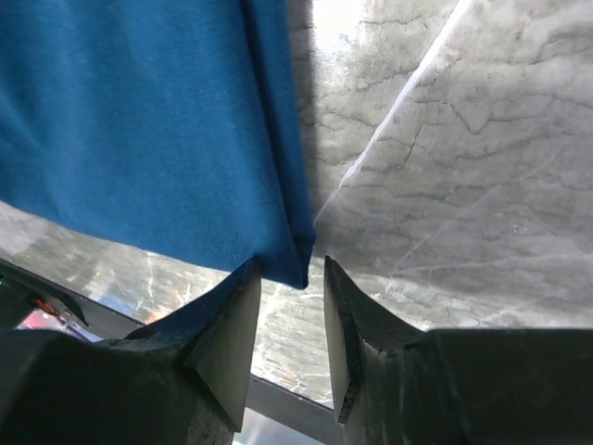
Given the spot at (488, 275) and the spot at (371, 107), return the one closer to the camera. The spot at (371, 107).
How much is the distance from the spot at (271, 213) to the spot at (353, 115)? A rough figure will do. About 4 centimeters.
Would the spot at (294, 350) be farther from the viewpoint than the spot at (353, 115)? Yes.
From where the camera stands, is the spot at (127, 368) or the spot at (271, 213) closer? The spot at (127, 368).
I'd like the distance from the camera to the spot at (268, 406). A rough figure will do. About 38 centimeters.
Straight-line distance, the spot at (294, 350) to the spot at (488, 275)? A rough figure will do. About 16 centimeters.
